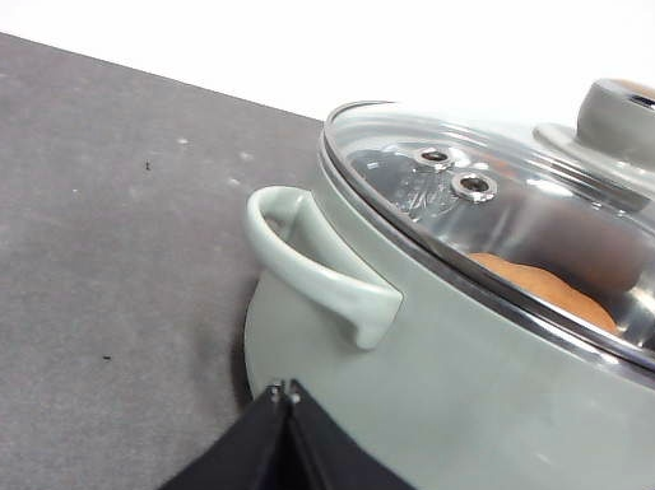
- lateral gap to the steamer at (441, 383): right by 5.2 centimetres
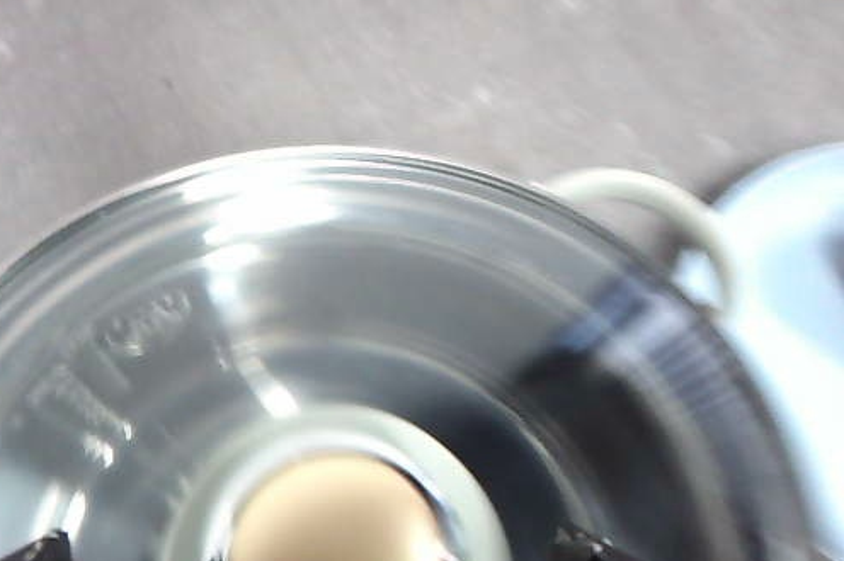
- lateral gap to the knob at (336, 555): right by 0.4 centimetres
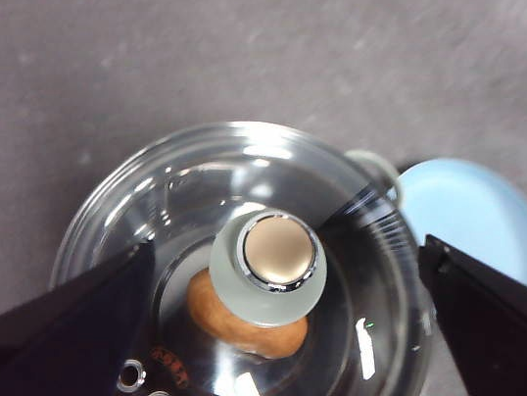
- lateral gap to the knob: left by 0.5 centimetres
